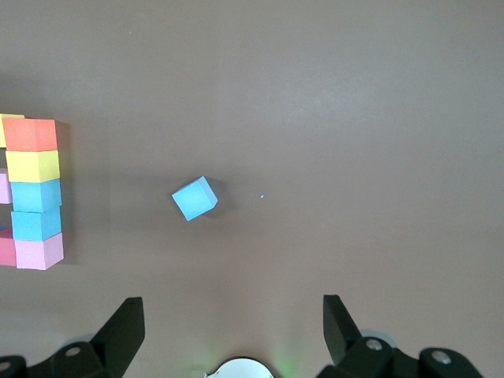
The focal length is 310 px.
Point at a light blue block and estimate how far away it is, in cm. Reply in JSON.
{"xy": [30, 226], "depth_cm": 60.4}
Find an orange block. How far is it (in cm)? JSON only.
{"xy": [27, 135], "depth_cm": 56.9}
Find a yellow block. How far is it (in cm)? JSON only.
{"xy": [27, 167], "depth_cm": 58.3}
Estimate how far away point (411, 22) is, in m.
0.565
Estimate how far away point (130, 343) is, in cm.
13.3
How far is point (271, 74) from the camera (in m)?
0.592
